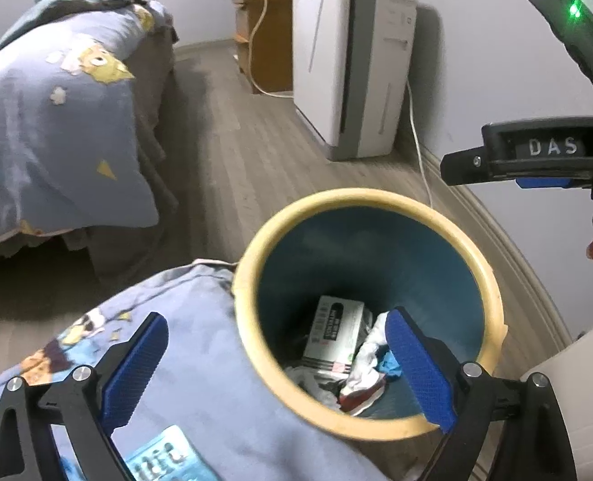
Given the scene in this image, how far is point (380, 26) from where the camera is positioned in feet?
1.689

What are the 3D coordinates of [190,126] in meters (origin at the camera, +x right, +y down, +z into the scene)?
(-0.410, -0.448, 0.966)

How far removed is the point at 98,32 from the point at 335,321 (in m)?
0.649

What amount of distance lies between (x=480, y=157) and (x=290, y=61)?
4.141 ft

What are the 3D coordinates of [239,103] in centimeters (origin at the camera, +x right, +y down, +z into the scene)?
(-24.5, -60.6, 110.6)

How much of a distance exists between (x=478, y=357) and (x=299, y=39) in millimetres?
939

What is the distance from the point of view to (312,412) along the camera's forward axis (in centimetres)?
16.3

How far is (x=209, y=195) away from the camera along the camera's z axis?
696 millimetres

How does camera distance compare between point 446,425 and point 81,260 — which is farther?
point 81,260

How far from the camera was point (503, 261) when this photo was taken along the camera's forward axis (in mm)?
544

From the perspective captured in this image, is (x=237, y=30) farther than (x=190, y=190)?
Yes

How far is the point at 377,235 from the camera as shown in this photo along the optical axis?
0.341 metres

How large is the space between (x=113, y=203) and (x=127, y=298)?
209 mm

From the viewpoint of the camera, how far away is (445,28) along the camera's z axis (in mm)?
487

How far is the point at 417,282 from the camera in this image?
13.68 inches

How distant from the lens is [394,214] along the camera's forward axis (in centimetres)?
31.3

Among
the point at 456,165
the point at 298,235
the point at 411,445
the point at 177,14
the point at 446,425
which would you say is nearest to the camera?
the point at 446,425

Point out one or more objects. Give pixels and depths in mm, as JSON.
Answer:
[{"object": "blue cartoon-print pillow", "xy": [195, 372], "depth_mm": 199}]
